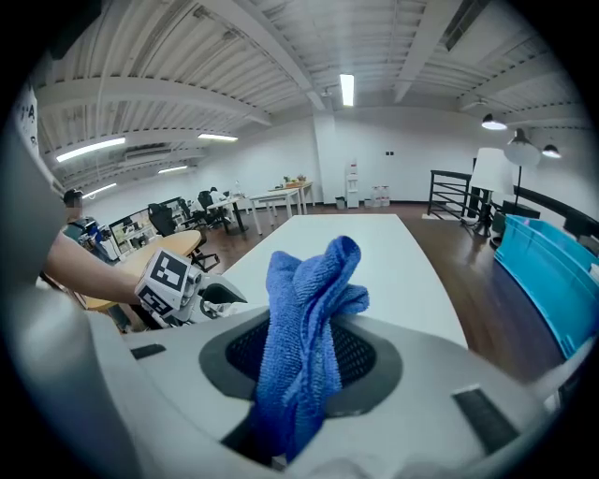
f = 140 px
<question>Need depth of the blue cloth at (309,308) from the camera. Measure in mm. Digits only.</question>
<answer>85</answer>
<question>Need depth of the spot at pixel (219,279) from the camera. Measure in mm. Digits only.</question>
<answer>260</answer>
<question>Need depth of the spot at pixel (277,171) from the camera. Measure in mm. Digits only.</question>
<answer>3995</answer>
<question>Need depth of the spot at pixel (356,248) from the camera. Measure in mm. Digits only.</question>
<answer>91</answer>
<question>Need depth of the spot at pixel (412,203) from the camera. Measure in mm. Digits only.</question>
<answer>3123</answer>
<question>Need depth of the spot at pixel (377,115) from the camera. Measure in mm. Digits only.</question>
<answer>2519</answer>
